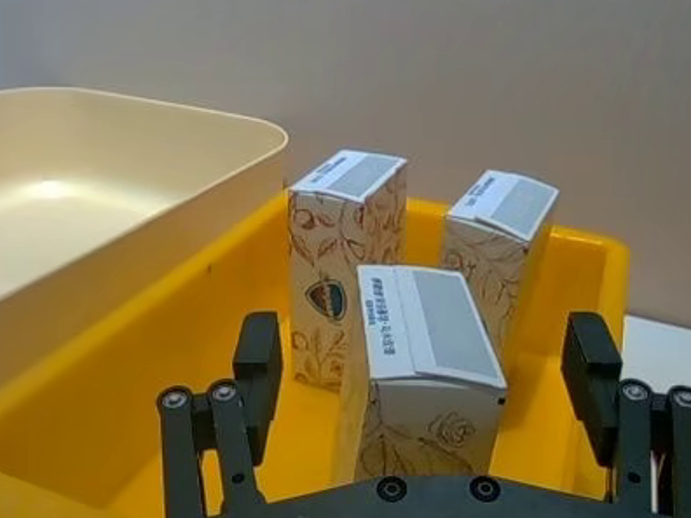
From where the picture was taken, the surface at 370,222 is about 29 cm away.
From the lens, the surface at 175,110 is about 49 cm away.
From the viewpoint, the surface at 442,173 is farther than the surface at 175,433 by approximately 28 cm.
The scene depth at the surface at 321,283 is 30 cm.
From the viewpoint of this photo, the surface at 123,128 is 51 cm away.
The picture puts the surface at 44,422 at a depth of 22 cm.
